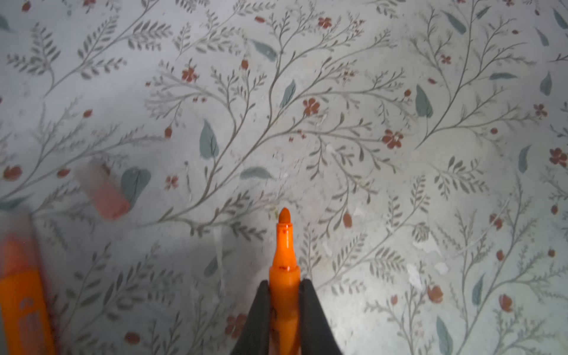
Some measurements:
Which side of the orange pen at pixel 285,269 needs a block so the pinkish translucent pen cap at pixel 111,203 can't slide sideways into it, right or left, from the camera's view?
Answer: Left
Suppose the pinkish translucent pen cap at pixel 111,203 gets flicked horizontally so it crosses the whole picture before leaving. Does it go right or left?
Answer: Right
